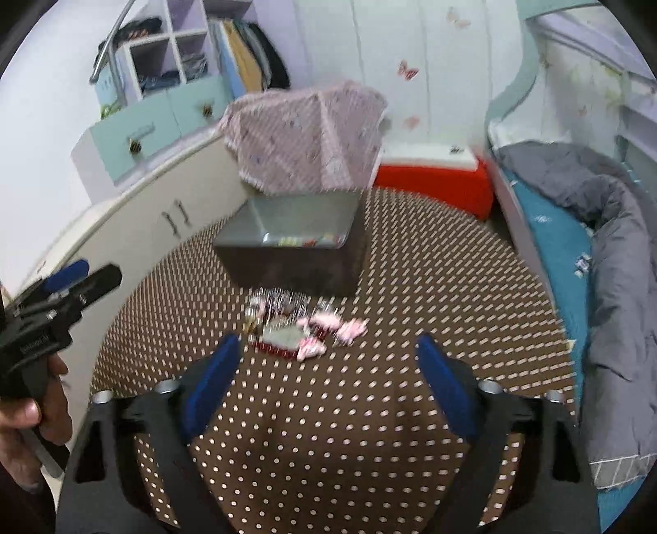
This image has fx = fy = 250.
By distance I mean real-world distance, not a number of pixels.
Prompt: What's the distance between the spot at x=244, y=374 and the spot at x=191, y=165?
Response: 36.1 inches or so.

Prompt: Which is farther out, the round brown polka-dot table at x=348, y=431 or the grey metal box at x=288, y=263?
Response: The grey metal box is the farther one.

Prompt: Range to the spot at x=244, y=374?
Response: The camera is 8.0 inches from the spot at x=244, y=374.

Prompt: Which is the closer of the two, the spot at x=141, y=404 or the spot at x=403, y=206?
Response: The spot at x=141, y=404 is nearer.

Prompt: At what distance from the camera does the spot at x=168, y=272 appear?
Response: Around 13.3 inches.

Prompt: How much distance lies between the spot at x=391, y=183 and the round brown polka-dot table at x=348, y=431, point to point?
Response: Around 54.0 inches.

